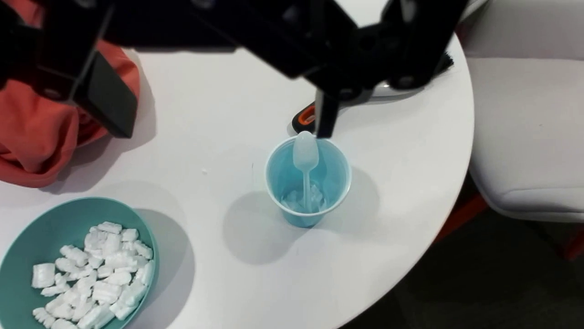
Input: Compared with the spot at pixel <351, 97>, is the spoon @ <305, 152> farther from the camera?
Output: Yes
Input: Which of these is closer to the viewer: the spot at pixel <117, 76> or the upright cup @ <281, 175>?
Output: spot at pixel <117, 76>
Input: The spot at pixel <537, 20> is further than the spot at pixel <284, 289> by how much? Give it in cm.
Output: 39
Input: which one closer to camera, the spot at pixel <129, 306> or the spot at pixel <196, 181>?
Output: spot at pixel <129, 306>
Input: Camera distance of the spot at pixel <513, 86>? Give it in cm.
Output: 87
